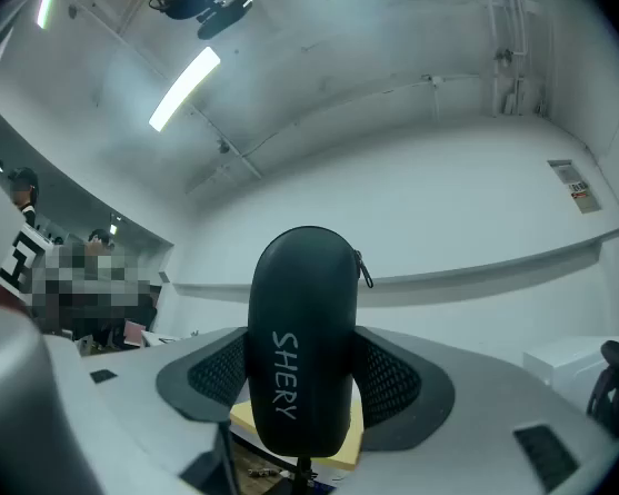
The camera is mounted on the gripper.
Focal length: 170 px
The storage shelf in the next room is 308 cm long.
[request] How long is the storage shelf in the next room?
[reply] The storage shelf in the next room is 308 cm long.
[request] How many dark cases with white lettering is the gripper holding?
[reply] The gripper is holding one dark case with white lettering.
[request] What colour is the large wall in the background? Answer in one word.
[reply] White
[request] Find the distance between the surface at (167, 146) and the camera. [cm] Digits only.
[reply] 191
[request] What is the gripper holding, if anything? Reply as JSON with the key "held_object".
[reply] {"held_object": "dark zippered case"}
